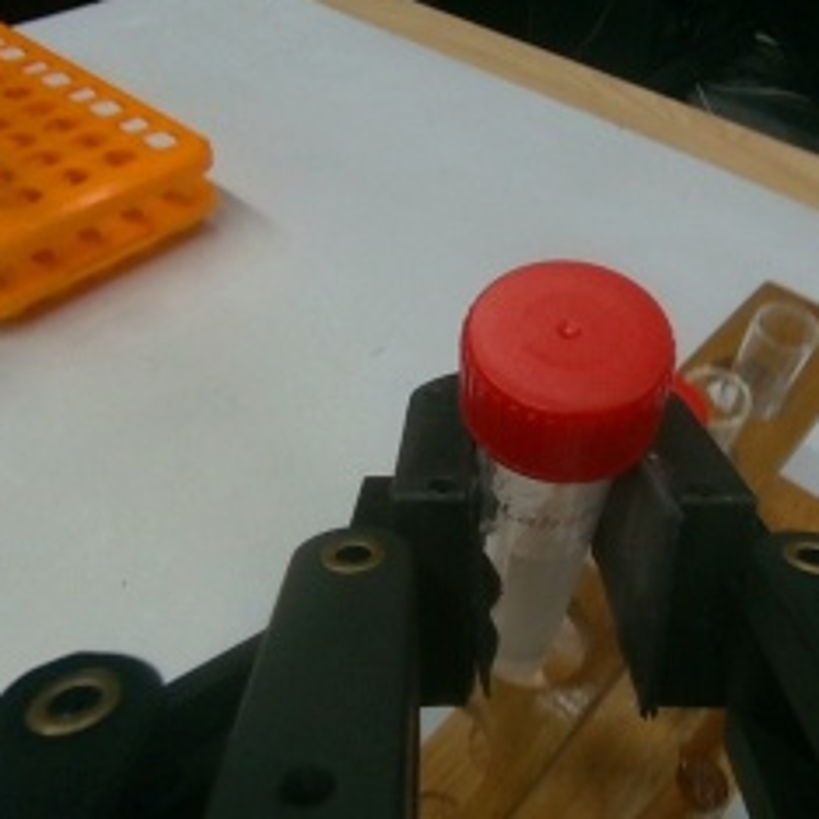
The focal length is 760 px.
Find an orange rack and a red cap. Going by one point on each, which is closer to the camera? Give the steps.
Orange rack: pixel (82, 166), depth ~ 33.0 cm
Red cap: pixel (565, 337), depth ~ 7.8 cm
Depths: 7.8 < 33.0
Closer: red cap
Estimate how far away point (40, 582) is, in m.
0.24
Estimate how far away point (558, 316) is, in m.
0.08
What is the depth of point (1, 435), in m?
0.28
